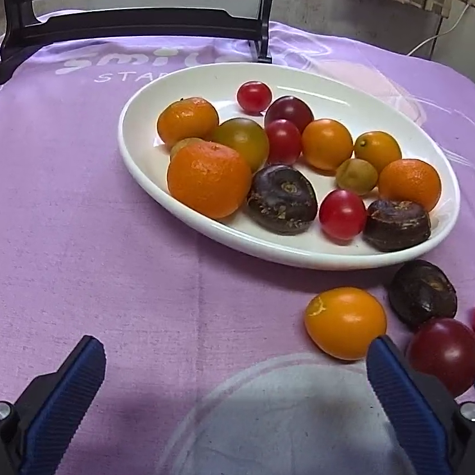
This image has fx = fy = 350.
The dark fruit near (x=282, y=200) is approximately 4 cm in width.
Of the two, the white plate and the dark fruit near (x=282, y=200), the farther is the white plate.
